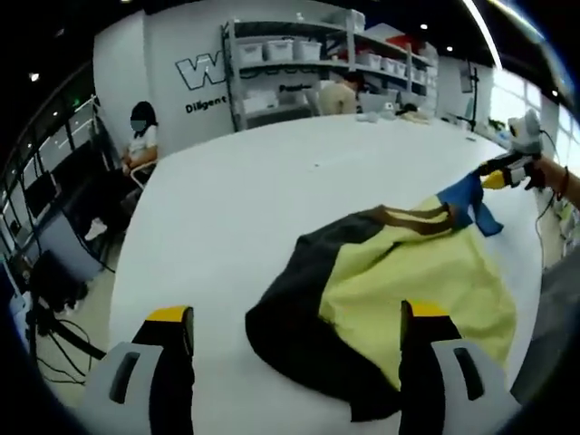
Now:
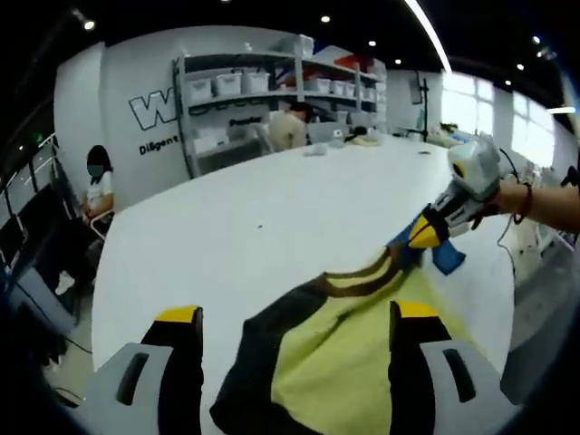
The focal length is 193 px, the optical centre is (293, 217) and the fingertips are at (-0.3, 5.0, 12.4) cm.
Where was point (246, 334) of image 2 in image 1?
[299, 248]
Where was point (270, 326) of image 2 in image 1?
[328, 239]
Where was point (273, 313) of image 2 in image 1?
[331, 229]
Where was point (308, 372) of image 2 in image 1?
[364, 285]
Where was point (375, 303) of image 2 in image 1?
[425, 242]
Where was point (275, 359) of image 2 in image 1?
[331, 266]
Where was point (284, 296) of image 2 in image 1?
[340, 220]
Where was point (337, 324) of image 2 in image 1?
[392, 249]
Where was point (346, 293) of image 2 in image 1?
[403, 224]
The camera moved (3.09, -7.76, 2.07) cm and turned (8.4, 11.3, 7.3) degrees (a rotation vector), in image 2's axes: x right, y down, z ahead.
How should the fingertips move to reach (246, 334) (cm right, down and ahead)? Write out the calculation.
In image 1: (299, 248)
Lens distortion: too large to triangulate
Depth by eye ≈ 20.8 cm
Right of the camera ≈ -6.1 cm
Down from the camera ≈ 15.0 cm
Offset = (right, down, depth) − fingertips = (-6.1, 15.0, 20.8) − (-0.3, 5.0, 12.4) = (-5.8, 10.0, 8.4) cm
Between the fingers? no
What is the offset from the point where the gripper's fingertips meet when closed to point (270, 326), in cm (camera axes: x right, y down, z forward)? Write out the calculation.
In image 1: (328, 239)
Lens distortion: too large to triangulate
Depth by eye ≈ 21.5 cm
Right of the camera ≈ -3.0 cm
Down from the camera ≈ 13.9 cm
Offset = (right, down, depth) − fingertips = (-3.0, 13.9, 21.5) − (-0.3, 5.0, 12.4) = (-2.7, 8.9, 9.1) cm
Between the fingers? no
